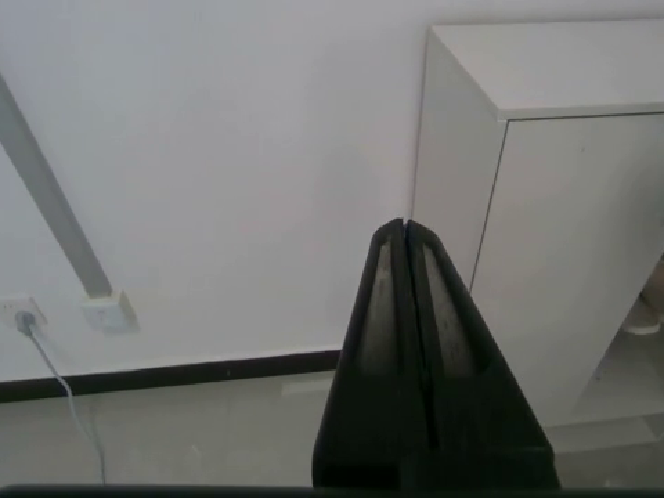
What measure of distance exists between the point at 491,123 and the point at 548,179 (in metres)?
0.085

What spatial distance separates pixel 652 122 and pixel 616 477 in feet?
2.651

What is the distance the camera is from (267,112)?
658mm

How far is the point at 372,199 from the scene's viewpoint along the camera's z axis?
77.1cm

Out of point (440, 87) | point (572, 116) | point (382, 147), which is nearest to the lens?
point (572, 116)

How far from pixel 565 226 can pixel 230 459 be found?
800mm

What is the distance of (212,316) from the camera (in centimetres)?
92.8

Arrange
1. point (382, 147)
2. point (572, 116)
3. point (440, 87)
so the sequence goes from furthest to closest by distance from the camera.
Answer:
point (382, 147) → point (440, 87) → point (572, 116)

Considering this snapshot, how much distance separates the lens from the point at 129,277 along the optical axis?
84.0 centimetres

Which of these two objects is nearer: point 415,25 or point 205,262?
point 415,25

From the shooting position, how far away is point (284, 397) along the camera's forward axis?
102.1 cm

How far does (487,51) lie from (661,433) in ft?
3.035

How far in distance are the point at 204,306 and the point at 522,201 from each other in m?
0.652

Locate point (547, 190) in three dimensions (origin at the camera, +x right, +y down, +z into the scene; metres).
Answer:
(0.222, -0.061, 0.451)

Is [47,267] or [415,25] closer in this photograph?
[415,25]

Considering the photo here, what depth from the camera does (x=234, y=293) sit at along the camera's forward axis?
0.891 m

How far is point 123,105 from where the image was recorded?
638 millimetres

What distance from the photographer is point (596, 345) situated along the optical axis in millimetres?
642

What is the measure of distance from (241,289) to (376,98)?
17.43 inches

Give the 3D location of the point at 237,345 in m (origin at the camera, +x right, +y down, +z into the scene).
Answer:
(-0.202, 0.207, 0.996)

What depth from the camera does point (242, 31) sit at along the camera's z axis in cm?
58.6

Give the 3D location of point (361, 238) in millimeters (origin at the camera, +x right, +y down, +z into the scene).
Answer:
(55, -19, 816)
